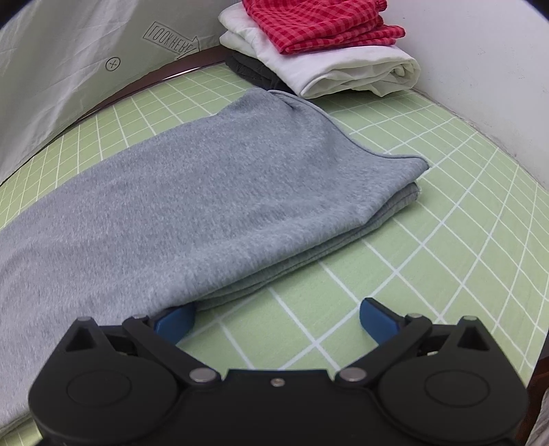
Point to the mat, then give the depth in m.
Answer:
(446, 239), 0.180 m

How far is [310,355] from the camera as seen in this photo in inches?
5.28

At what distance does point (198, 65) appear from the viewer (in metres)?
0.429

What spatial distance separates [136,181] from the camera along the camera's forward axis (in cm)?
21.2

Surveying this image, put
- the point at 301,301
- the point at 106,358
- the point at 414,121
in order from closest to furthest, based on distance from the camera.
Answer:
the point at 106,358 → the point at 301,301 → the point at 414,121

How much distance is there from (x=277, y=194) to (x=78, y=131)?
40.3 centimetres

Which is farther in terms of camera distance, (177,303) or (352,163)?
(352,163)

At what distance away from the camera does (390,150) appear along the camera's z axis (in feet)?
0.819

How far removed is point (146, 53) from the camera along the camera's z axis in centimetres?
32.3

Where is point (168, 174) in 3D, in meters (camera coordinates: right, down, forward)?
(-0.102, -0.059, 0.214)

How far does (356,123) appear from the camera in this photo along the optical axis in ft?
0.919

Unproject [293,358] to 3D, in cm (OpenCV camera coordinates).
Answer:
(0.7, 6.7, 13.3)

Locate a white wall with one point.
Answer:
(480, 61)

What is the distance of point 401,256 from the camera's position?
172 mm

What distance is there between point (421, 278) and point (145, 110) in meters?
0.419

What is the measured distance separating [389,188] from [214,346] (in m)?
0.158

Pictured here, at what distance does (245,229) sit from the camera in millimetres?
178

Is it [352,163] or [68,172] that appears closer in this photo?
[352,163]

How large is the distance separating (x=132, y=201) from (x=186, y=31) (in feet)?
1.288
